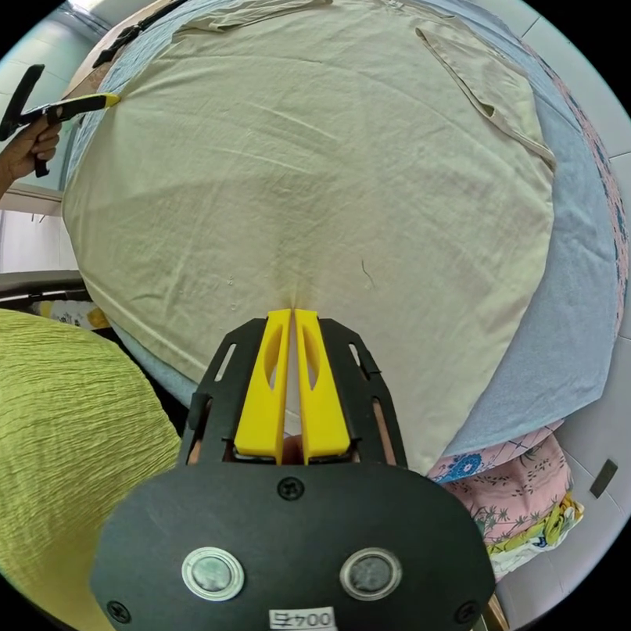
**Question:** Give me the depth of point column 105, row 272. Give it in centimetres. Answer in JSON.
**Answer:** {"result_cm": 21.8}

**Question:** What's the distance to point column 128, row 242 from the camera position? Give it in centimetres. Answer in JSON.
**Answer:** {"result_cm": 21.3}

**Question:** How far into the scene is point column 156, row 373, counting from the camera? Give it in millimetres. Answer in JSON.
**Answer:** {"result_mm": 242}

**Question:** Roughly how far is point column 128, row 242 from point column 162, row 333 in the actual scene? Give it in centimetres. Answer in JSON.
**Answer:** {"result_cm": 13.5}

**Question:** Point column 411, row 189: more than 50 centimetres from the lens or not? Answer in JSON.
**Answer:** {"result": false}

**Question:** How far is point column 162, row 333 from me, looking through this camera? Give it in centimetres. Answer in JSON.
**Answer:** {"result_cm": 22.9}

